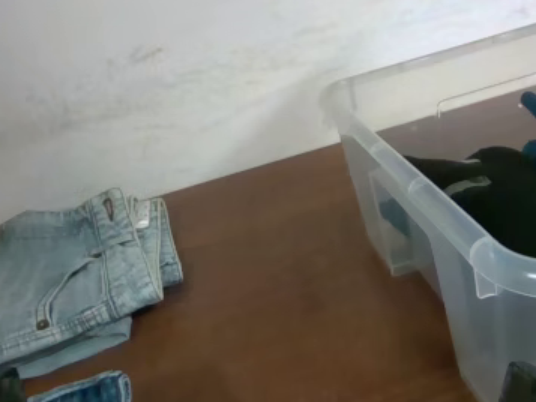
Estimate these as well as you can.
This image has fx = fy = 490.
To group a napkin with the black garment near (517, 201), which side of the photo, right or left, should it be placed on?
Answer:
Right.
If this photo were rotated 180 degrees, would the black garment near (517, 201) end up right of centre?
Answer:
No.
